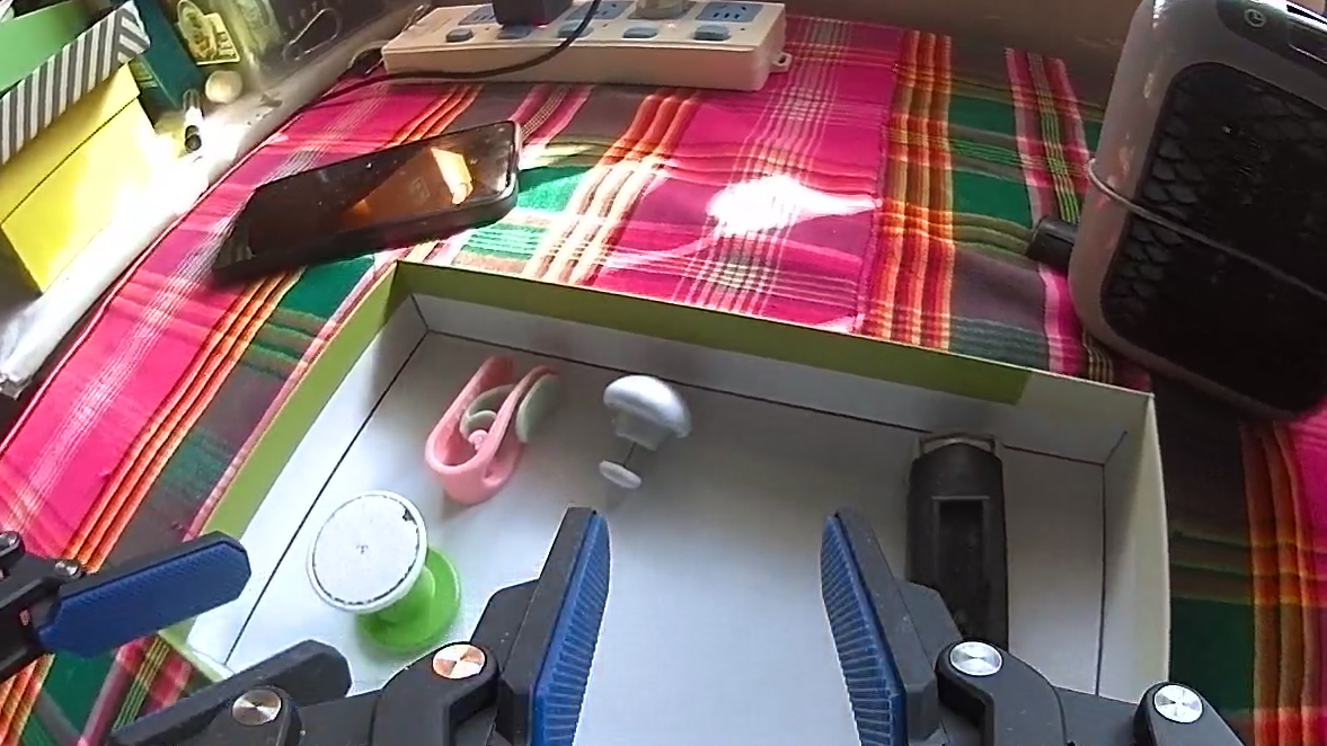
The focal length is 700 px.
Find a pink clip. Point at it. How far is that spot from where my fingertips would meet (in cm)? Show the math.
Where the fingertips would meet: at (714, 544), depth ≈ 12.9 cm
Pink clip: at (478, 440), depth ≈ 18.9 cm
Forward = object depth − fingertip depth = 18.9 − 12.9 = 6.0 cm
Right of the fingertips ≈ -6.7 cm
Down from the fingertips ≈ -1.2 cm
Distance = √(forward² + right² + down²) = √(6.0² + (-6.7)² + (-1.2)²) = 9.1 cm
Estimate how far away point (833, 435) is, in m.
0.202
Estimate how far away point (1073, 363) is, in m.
0.216
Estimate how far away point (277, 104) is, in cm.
42.2
